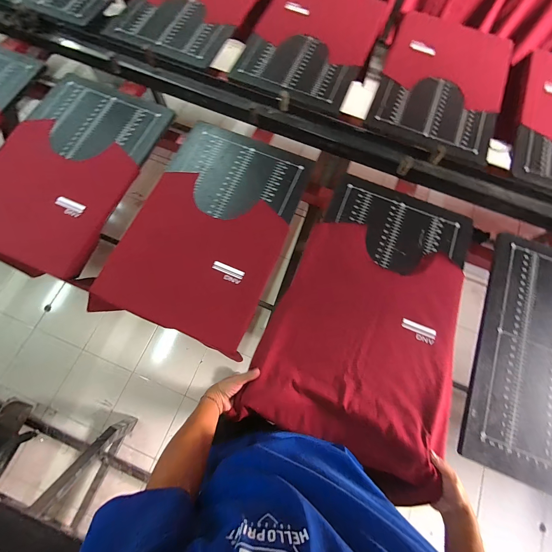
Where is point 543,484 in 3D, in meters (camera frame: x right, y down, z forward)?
(0.591, 0.460, 0.583)

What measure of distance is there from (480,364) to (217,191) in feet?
2.73

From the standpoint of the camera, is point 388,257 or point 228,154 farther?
point 228,154

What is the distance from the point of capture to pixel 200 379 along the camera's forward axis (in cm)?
149.3

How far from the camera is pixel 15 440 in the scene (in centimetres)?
124.8

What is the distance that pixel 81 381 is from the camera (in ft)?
4.82

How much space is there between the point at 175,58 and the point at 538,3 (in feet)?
6.02

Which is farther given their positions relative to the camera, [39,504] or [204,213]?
[39,504]

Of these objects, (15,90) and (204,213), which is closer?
(204,213)

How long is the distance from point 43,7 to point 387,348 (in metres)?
1.66

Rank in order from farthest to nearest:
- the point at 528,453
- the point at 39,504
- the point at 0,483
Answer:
1. the point at 0,483
2. the point at 39,504
3. the point at 528,453

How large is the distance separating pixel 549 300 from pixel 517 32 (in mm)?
1676

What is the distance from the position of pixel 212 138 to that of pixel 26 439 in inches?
64.71

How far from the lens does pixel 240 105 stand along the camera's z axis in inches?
33.80

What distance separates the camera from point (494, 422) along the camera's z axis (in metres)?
0.61

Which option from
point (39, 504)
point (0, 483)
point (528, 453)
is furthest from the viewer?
point (0, 483)

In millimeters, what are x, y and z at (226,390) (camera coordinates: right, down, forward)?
(-115, 263, 610)

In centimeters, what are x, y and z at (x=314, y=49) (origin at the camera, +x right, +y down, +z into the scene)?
(14.0, -82.1, 95.9)

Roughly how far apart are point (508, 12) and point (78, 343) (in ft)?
9.97

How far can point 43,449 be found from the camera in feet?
4.42

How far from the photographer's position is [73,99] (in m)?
0.86

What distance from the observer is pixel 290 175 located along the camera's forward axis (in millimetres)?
792

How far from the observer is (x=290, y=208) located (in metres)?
0.77
